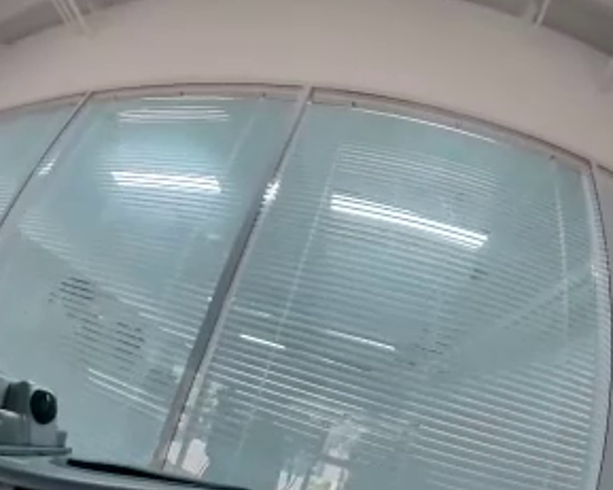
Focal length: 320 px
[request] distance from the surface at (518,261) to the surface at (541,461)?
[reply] Approximately 50.0 centimetres.
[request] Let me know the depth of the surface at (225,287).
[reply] I'd estimate 79.2 centimetres.
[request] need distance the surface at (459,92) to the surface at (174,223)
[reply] My estimate is 104.7 centimetres.
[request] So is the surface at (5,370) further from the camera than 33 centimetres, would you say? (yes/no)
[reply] yes
